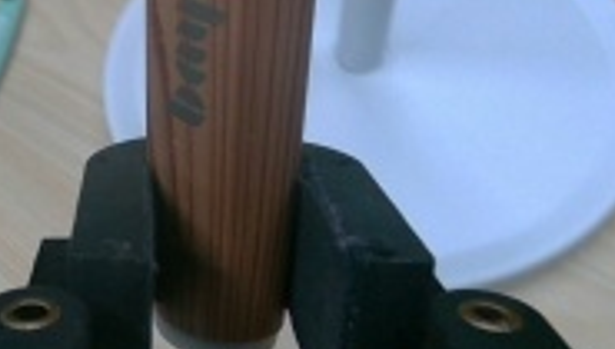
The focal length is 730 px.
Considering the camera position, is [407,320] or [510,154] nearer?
[407,320]

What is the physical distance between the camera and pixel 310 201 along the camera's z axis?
0.089 meters

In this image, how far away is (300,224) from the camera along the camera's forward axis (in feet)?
0.304

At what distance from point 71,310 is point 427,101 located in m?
0.234

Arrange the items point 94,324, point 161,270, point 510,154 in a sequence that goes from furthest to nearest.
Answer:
point 510,154 → point 161,270 → point 94,324

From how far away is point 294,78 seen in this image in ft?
0.282

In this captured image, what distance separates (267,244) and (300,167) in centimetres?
1.1

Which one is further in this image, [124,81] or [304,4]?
[124,81]

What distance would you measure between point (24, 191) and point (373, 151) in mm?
135

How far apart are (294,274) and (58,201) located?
0.198 m

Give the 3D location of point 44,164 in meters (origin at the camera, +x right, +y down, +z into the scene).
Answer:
(-0.105, -0.004, 0.278)

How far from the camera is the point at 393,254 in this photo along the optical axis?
77mm

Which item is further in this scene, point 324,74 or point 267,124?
point 324,74

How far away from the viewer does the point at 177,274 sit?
0.298 feet

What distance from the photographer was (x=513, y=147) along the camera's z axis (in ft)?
0.907

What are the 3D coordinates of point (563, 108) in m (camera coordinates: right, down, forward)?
(0.090, -0.025, 0.286)

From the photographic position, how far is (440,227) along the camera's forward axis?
0.841 feet

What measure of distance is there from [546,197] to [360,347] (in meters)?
0.200

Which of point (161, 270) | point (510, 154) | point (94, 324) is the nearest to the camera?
point (94, 324)

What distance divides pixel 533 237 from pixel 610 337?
0.037 m

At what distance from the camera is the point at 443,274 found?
0.246 metres

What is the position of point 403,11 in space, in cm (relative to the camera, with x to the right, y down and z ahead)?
(3.9, -6.8, 31.5)

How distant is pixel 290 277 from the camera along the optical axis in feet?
0.316
